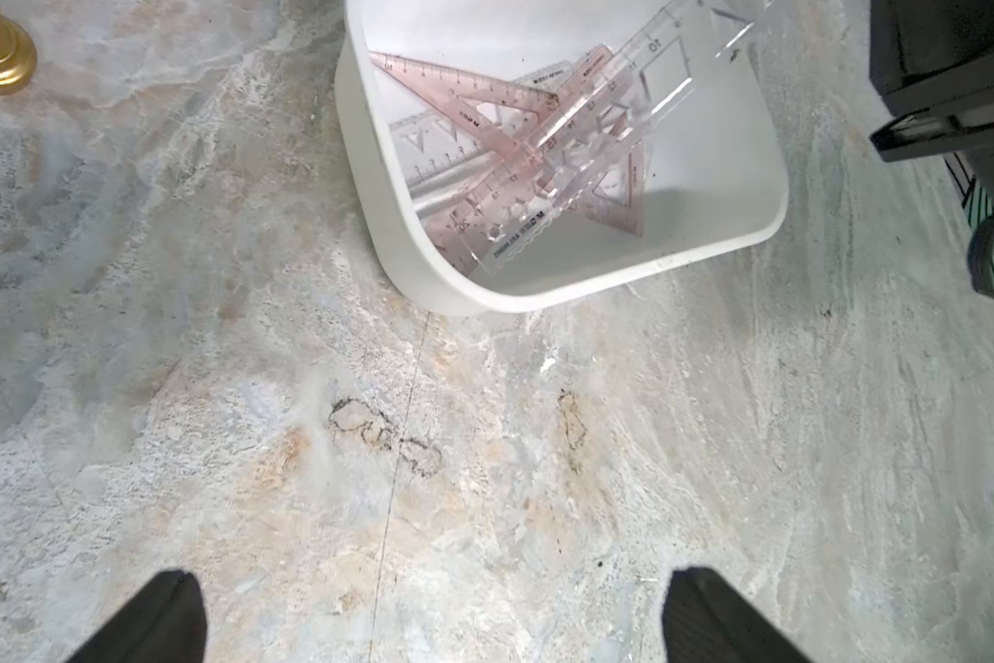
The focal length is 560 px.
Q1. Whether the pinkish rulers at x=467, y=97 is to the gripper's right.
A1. yes

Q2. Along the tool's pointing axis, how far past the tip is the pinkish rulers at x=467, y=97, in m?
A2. approx. 0.262 metres

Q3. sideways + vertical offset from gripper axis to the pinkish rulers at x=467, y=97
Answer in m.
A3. 0.019 metres right, then 0.031 metres up

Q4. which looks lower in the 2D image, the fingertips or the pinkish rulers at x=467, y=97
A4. the fingertips

